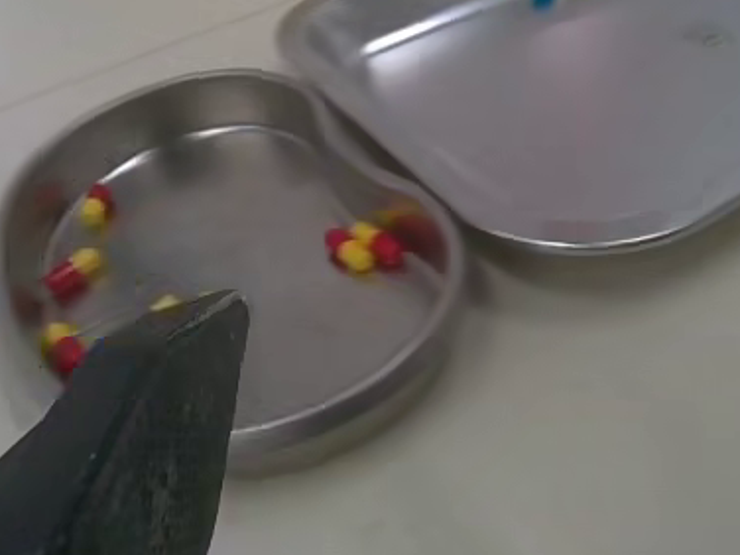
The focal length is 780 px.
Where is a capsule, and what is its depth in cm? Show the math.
Pixel: (71, 276)
Edge pixels: (49, 293), (102, 256)
Apparent size = sqrt((102 - 49)**2 + (293 - 256)**2) = 65 px
Actual size ~ 1.9 cm
Depth = focal length * actual size / apparent size = 780 * 1.9 / 65 = 22.8 cm
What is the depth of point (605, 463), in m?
0.17
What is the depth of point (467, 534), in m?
0.16
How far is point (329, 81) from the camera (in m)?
0.26
